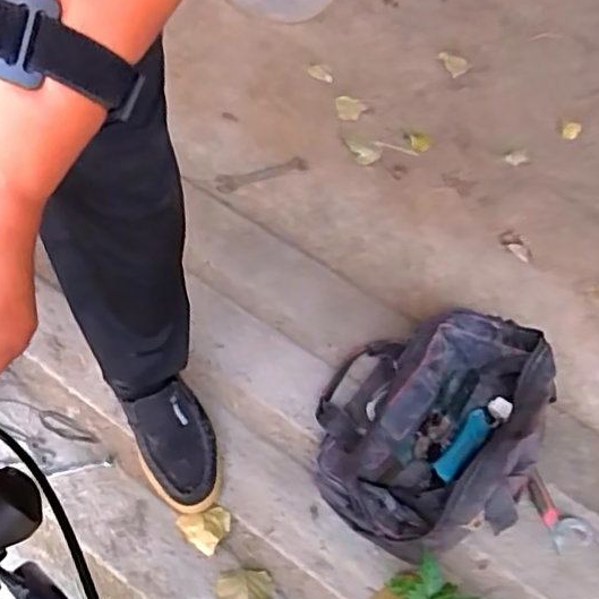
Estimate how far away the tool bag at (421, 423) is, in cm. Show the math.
Edge pixels: (437, 314), (437, 556)
Actual size ~ 30.6 cm
Size in pixels = 556 - 314 = 242 px
Focal length ~ 690 px
Distance from the camera = focal length * actual size / size in pixels = 690 * 30.6 / 242 = 87.2 cm
